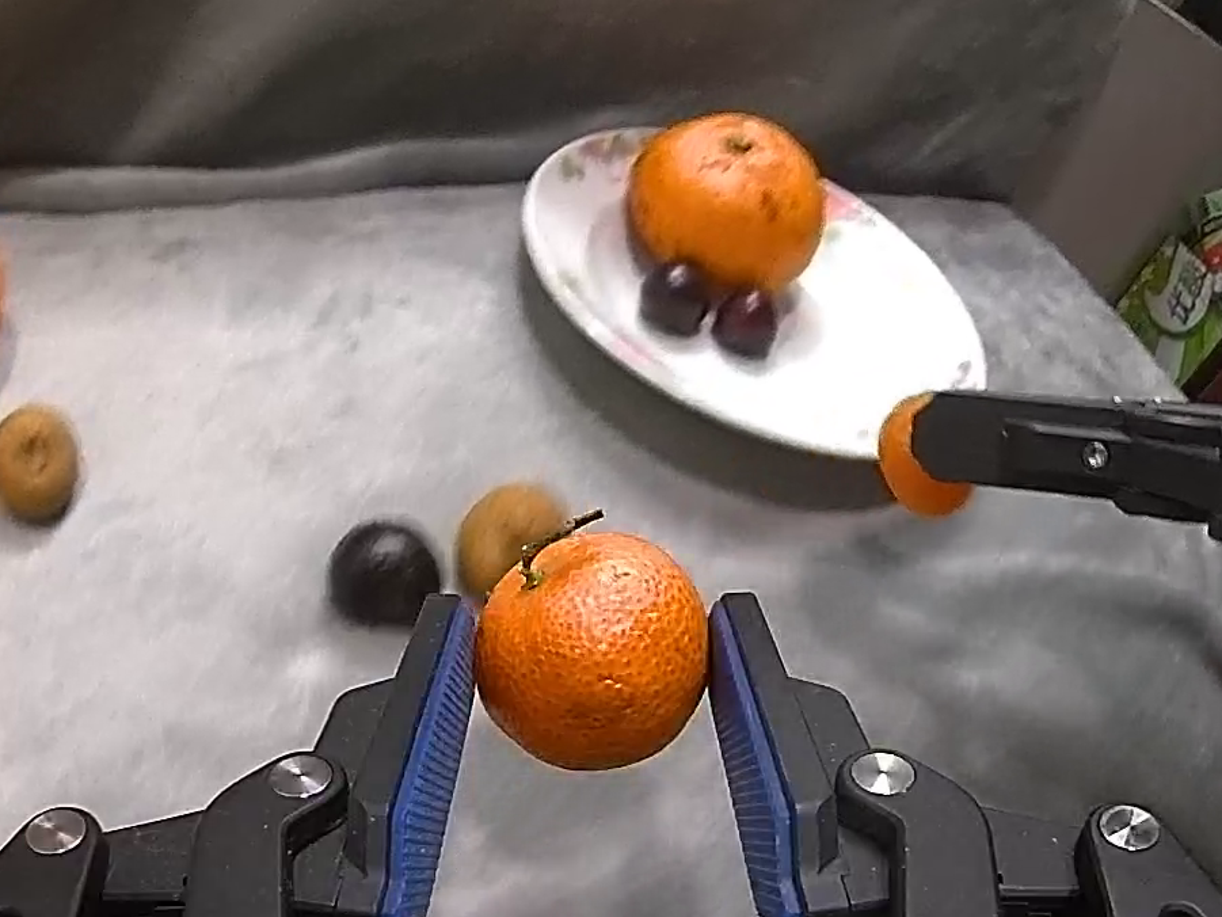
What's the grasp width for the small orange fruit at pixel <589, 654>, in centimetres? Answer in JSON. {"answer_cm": 3.4}
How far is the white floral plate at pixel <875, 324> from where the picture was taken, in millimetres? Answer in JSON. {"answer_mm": 321}
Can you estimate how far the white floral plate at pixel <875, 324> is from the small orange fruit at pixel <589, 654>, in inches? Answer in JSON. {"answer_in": 9.9}
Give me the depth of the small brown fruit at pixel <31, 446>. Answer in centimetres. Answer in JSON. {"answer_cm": 16.7}
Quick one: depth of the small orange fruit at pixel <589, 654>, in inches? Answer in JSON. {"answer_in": 4.2}
